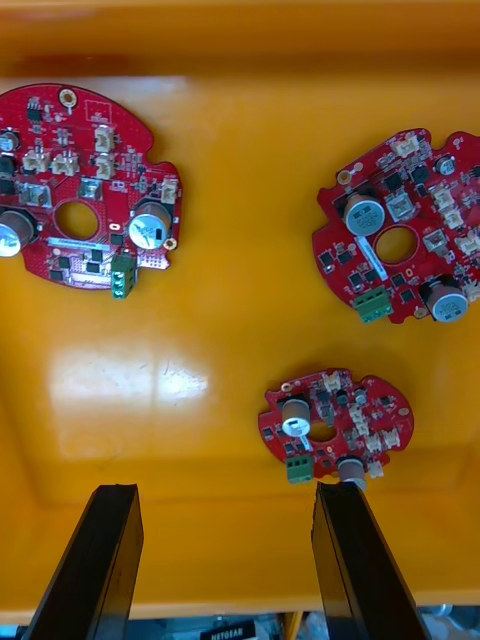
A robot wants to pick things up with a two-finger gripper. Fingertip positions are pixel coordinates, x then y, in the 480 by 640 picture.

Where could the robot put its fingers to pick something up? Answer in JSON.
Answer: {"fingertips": [[91, 273], [157, 273]]}

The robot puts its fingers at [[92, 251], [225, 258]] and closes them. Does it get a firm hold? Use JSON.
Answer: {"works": false, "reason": "slips"}

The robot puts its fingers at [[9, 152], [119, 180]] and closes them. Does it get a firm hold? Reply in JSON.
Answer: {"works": false, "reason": "misses"}

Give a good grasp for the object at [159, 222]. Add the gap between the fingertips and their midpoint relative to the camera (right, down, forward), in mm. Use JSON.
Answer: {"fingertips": [[110, 200], [200, 216]], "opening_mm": 38, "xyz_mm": [-32, -44, 169]}

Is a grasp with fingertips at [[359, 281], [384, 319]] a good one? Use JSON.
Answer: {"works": true}

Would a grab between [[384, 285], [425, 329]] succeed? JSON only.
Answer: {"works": false, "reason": "blocked"}

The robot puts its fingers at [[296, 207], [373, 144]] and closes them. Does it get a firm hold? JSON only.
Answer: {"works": false, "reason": "misses"}

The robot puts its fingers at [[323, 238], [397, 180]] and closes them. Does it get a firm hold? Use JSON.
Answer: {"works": true}

